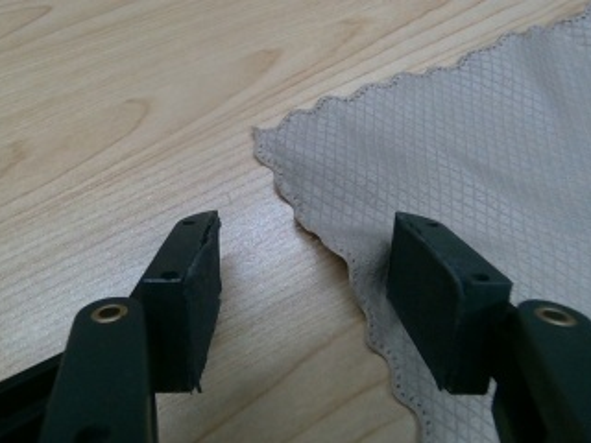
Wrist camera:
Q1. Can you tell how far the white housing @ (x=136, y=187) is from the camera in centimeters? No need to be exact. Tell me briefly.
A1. This photo doesn't show any white housing.

